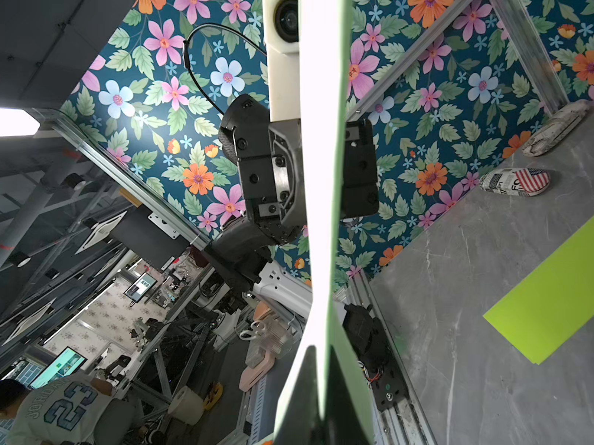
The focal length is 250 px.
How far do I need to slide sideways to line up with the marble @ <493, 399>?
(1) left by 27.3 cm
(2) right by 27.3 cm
2
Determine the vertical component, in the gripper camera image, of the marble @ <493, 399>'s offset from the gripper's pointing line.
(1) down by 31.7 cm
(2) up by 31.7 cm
1
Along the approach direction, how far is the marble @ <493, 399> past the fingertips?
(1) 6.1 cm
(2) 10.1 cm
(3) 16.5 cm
3
